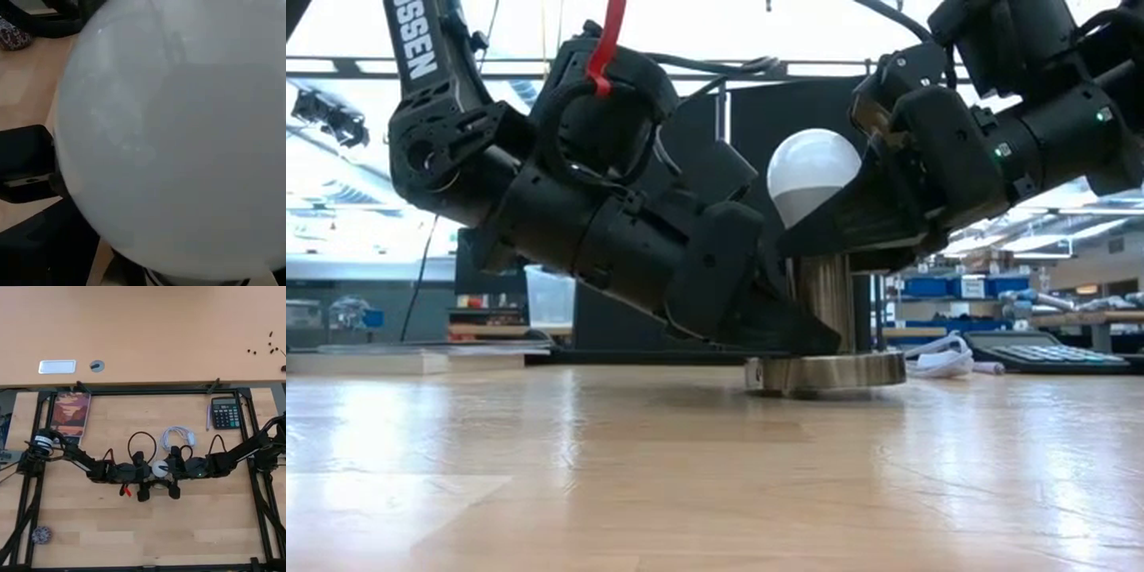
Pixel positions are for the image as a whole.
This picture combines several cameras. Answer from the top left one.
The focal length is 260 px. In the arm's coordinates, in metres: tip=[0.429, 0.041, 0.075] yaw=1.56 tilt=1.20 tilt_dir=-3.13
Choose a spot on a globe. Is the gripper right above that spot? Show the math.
Globe: pixel (216, 126)
Going straight down, the gripper lands at: (173, 271)
Error right in the image ~ 0.006 m
Error up in the image ~ -0.029 m (measured in the arm's xy plane; from this camera angle, the point appears above the landing spot)
Image right, in the arm's axes = (cos(yaw), sin(yaw)) = (cos(1.56), sin(1.56)) = (0.011, 1.000)
Image up, in the arm's axes = (-sin(yaw), cos(yaw)) = (-1.000, 0.011)
Move = error right * image right + error up * image up = 0.006 * (0.011, 1.000) + (-0.029) * (-1.000, 0.011) = (0.029, 0.006) m
New position = tip + move = (0.429, 0.041) + (0.029, 0.006) = (0.458, 0.047) m
Length of the move = sqrt(0.029**2 + 0.006**2) = 0.030 m
Lined up (within 0.02 m)? 0.030 >= 0.02, so no
